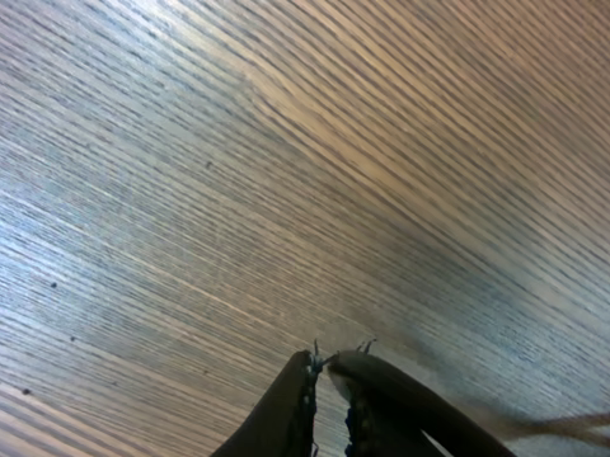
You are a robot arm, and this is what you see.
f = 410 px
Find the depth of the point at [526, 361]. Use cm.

14.7

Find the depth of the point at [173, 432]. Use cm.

15.2

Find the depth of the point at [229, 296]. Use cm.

13.8

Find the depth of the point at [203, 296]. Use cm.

13.8

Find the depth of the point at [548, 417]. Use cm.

15.4

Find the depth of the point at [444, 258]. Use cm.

13.6

